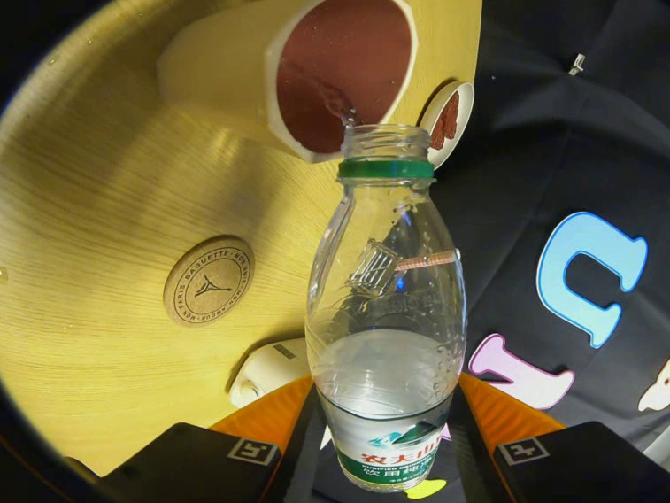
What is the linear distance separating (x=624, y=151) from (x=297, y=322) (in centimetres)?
100.8

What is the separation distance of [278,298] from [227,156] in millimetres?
232

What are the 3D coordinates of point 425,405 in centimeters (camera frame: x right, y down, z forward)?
(3.2, 6.8, 9.3)

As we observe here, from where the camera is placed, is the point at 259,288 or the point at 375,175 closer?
the point at 375,175

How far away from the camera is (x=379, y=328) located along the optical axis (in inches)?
3.69

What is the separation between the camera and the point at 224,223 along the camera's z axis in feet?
0.81

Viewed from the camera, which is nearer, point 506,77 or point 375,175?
point 375,175

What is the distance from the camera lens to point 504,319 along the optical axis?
53.5 centimetres

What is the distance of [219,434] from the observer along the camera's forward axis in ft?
0.26

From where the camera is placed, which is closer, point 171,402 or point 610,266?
point 171,402

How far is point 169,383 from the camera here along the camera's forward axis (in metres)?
0.26

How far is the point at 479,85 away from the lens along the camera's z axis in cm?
65.3

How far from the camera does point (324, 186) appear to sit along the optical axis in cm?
34.1

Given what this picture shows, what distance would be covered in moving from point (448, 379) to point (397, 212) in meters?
0.07

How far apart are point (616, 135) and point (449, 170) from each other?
0.59 meters

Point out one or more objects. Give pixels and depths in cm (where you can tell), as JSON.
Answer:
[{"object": "round cork coaster", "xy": [209, 281], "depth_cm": 26.3}, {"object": "cream mug", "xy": [312, 62]}, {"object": "small white dish", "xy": [447, 119], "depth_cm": 45.0}, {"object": "clear plastic bottle", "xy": [386, 300]}, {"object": "wooden table", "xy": [82, 193]}]

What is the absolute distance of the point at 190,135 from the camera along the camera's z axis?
172 millimetres

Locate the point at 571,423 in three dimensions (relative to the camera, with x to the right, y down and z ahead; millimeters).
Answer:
(567, 512, 416)
